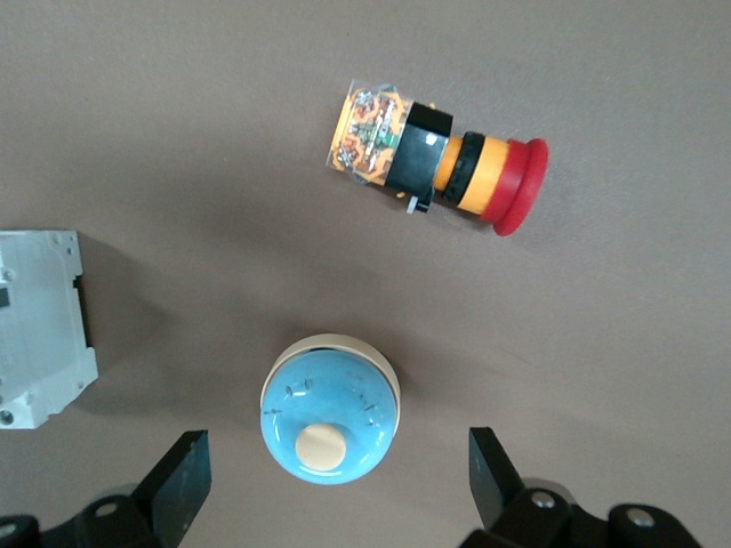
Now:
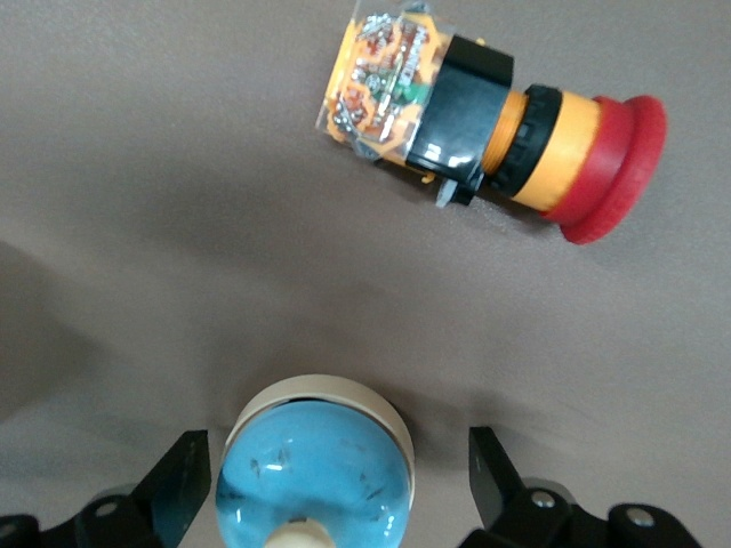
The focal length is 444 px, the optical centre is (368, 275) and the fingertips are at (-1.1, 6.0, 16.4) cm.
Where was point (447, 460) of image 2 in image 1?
[424, 396]
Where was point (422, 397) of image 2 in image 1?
[404, 348]
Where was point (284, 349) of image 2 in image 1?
[306, 316]
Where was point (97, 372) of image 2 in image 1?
[171, 335]
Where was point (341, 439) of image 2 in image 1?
[347, 373]
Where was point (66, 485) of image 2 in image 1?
[149, 420]
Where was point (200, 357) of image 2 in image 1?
[245, 323]
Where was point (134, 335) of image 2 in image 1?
[197, 308]
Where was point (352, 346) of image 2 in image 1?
[354, 312]
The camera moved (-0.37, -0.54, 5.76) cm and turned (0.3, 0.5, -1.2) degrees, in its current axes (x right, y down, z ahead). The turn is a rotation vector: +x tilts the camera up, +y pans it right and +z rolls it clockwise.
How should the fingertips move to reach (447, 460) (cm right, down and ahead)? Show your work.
Same point in image 1: (424, 396)
Lens distortion: small
Without the rotation = (424, 396) rotated by (-0.3, -0.5, 1.2) degrees = (418, 399)
Disparity in y = 399 - 460 = -61 px
Pixels from centre = 399 - 275 = 124 px
Depth = (focal length * move down - pixels from centre * move ahead) / disparity = (444 * (-0.54) - 124 * 5.76) / (-61) = (-239.76 - 714.24) / (-61) = -954 / (-61) = 15.6 cm
Right of the camera = (x - centre x) * depth / focal length = (447 - 368) * 15.6 / 444 = 2.8 cm
Down from the camera = (y - centre y) * depth / focal length = (460 - 275) * 15.6 / 444 = 6.5 cm
From the fingertips = (right, down, depth) - fingertips = (2.8, 6.5, 15.6) - (-1.1, 6.0, 16.4) = (3.9, 0.5, -0.8) cm
Would closing now pinch that exact spot? maybe
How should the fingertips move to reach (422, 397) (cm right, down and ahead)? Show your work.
Same point in image 1: (404, 348)
Lens distortion: small
Without the rotation = (404, 348) rotated by (-0.3, -0.5, 1.2) degrees = (399, 351)
Disparity in y = 351 - 397 = -46 px
Pixels from centre = 351 - 275 = 76 px
Depth = (focal length * move down - pixels from centre * move ahead) / disparity = (444 * (-0.54) - 76 * 5.76) / (-46) = (-239.76 - 437.76) / (-46) = -677.52 / (-46) = 14.7 cm
Right of the camera = (x - centre x) * depth / focal length = (422 - 368) * 14.7 / 444 = 1.8 cm
Down from the camera = (y - centre y) * depth / focal length = (397 - 275) * 14.7 / 444 = 4.0 cm
From the fingertips = (right, down, depth) - fingertips = (1.8, 4.0, 14.7) - (-1.1, 6.0, 16.4) = (2.9, -2.0, -1.7) cm
Would closing now pinch that exact spot? no
